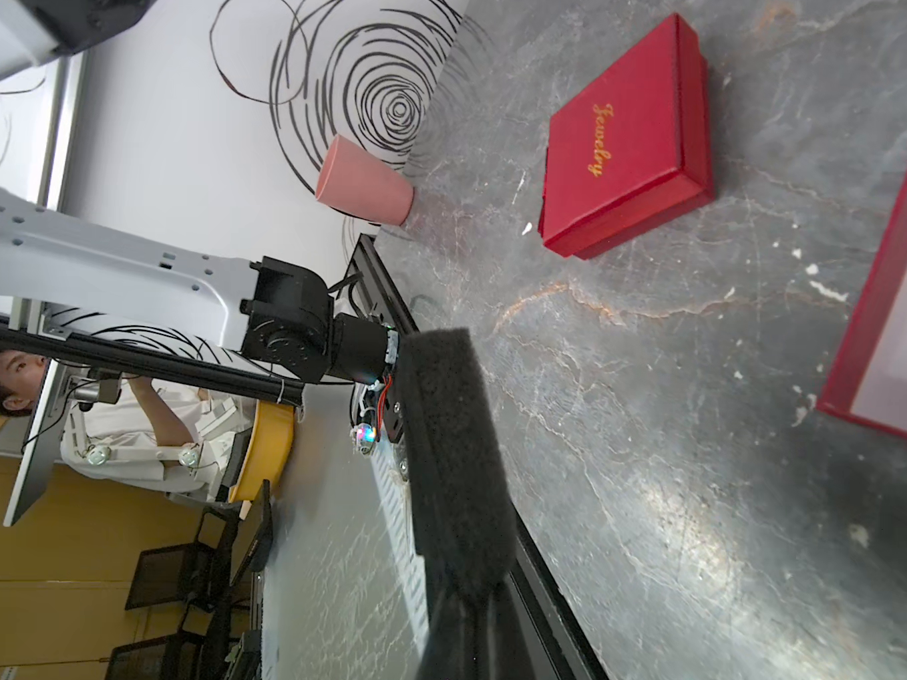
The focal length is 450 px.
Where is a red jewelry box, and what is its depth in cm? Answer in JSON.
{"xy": [630, 168], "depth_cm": 21.2}
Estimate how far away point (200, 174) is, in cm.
62.2
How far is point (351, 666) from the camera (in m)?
0.392
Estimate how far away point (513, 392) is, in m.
0.302
